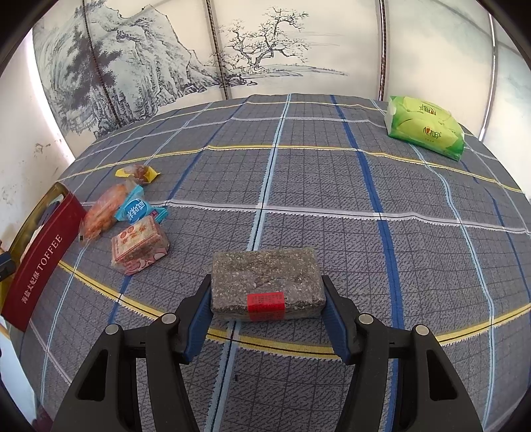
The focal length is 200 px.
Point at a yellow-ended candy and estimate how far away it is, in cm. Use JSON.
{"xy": [137, 173], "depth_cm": 20.7}
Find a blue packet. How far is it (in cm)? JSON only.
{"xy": [134, 208], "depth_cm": 16.3}
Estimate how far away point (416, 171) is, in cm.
19.0
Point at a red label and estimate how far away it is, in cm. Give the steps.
Position in the image: (266, 307)
Edges: (247, 307), (284, 305)
Apparent size = √((284 - 247)² + (307 - 305)²) = 37 px
Physical size ≈ 1.7 cm
Depth = focal length × physical size / apparent size = 200 × 1.7 / 37 = 9.2 cm
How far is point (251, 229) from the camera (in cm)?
16.2
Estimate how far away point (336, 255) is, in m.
0.137
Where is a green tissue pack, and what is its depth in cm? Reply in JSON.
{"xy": [425, 128], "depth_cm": 20.3}
